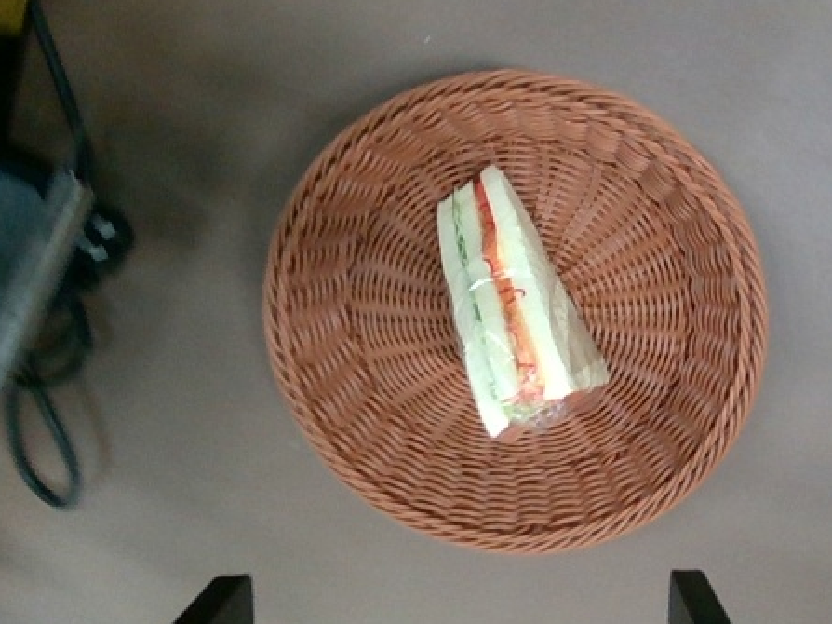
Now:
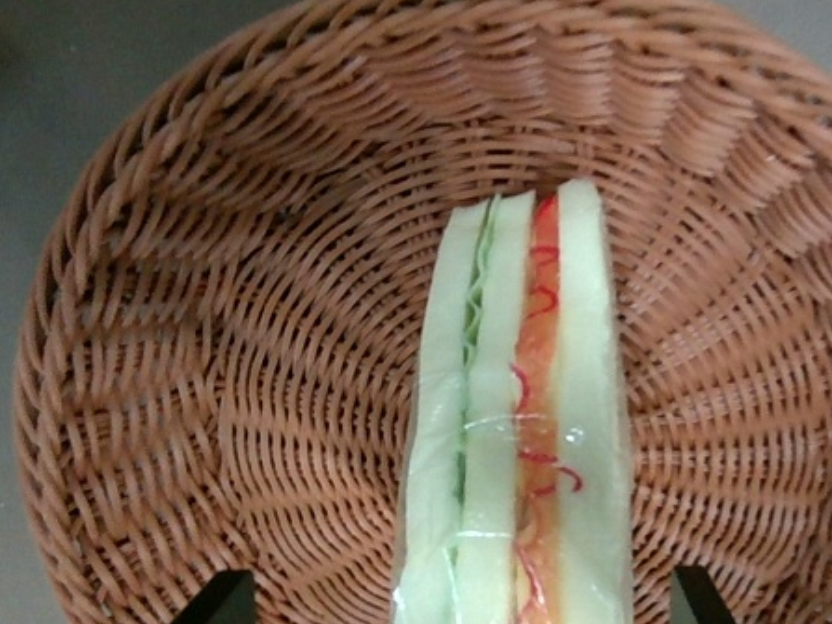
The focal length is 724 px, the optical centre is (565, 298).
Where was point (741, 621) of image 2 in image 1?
[675, 365]
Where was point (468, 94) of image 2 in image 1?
[423, 146]
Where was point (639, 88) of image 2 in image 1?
[497, 115]
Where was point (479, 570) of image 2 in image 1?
[494, 340]
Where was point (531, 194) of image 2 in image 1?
[470, 182]
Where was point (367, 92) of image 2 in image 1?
[377, 164]
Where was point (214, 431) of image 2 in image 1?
[365, 364]
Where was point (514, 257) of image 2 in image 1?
[471, 214]
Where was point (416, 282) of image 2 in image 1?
[435, 247]
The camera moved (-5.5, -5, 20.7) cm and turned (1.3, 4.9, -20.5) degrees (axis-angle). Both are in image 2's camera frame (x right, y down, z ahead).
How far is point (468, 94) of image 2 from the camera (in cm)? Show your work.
In image 1: (423, 146)
Lens distortion: small
With the camera's turn undone = (423, 146) rotated by (-1.3, -4.9, 20.5) degrees = (420, 109)
Disparity in x = 420 − 468 = -48 px
Pixels from centre = 420 − 565 = -145 px
Depth = (focal length × move right − pixels from centre × move ahead) / disparity = (724 × (-5.5) − (-145) × 20.7) / (-48) = (-3982 − (-3001.5)) / (-48) = -980.5 / (-48) = 20.4 cm
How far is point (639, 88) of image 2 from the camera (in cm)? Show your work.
In image 1: (497, 115)
Lens distortion: small
With the camera's turn undone = (497, 115) rotated by (-1.3, -4.9, 20.5) degrees = (502, 108)
Disparity in x = 502 − 639 = -137 px
Pixels from centre = 502 − 565 = -63 px
Depth = (focal length × move right − pixels from centre × move ahead) / disparity = (724 × (-5.5) − (-63) × 20.7) / (-137) = (-3982 − (-1304.1)) / (-137) = -2677.9 / (-137) = 19.5 cm
